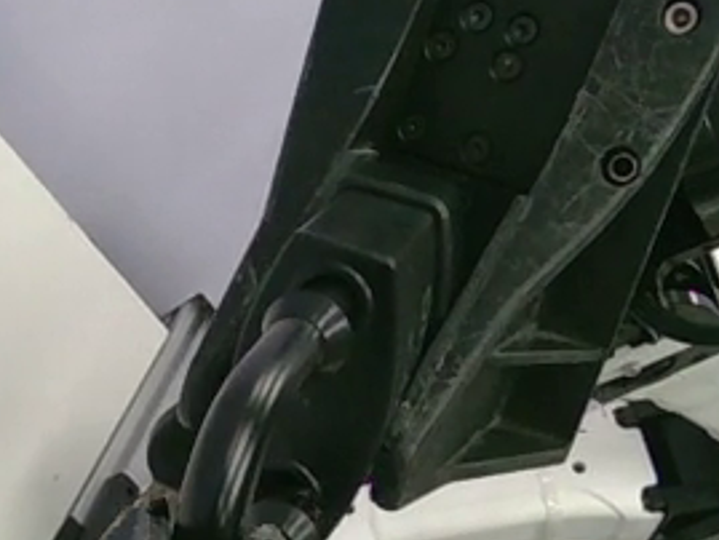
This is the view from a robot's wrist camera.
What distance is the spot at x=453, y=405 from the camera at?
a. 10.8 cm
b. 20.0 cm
b
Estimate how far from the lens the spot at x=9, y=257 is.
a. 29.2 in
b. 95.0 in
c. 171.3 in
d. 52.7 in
a
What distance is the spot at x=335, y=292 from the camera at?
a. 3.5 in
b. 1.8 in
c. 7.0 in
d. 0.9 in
c
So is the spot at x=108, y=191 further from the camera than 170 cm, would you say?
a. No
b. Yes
a
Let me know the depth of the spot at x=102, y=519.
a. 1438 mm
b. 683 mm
b
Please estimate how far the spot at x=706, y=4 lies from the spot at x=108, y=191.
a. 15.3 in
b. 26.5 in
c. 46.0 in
b
